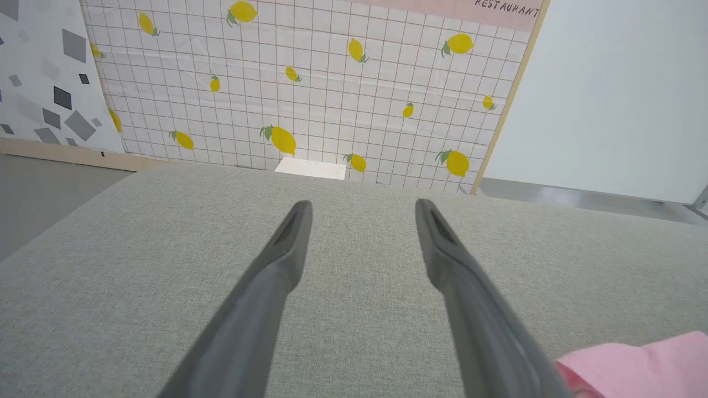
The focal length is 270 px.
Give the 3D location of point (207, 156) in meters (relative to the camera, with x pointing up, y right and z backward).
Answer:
(0.115, -0.504, -0.947)

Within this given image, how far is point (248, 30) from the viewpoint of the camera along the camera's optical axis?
733 mm

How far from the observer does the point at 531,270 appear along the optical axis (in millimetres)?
281

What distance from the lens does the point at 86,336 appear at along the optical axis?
0.591 ft

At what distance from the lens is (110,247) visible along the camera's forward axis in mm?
257

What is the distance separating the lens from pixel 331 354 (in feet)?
0.62

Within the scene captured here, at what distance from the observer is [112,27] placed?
0.73 metres

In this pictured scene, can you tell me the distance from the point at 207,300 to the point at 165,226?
0.12 meters

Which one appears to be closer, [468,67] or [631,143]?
[468,67]

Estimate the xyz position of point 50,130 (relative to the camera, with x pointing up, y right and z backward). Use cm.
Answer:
(20.8, -107.2, -91.2)

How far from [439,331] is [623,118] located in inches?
50.72

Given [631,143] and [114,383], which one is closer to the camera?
[114,383]

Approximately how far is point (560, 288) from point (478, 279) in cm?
26.5

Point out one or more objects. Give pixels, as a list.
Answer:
- garment (641,364)

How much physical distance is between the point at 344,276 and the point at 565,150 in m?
1.20

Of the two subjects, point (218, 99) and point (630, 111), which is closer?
point (218, 99)

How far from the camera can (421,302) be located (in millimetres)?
233

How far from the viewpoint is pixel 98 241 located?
0.27 metres
